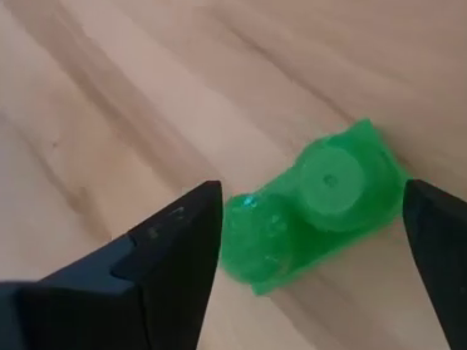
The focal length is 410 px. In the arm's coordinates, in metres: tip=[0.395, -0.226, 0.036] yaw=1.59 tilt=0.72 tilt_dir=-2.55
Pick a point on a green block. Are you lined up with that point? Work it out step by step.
Green block: at (332, 200)
Where the gripper would land if lowered vertically: (317, 207)
Offset right in the picture ≈ 0.005 m
Offset up in the picture ≈ 0.002 m
Picture right, in the arm's axes = (cos(yaw), sin(yaw)) = (cos(1.59), sin(1.59)) = (-0.019, 1.000)
Picture up, in the arm's axes = (-sin(yaw), cos(yaw)) = (-1.000, -0.019)
Move = offset right × picture right + offset up × picture up = 0.005 × (-0.019, 1.000) + 0.002 × (-1.000, -0.019) = (-0.002, 0.005) m
Target = tip + move = (0.395, -0.226) + (-0.002, 0.005) = (0.393, -0.221) m
Distance to move = √((-0.002)² + 0.005²) = 0.005 m
Lined up (within 0.02 m)? 0.005 < 0.02, so yes
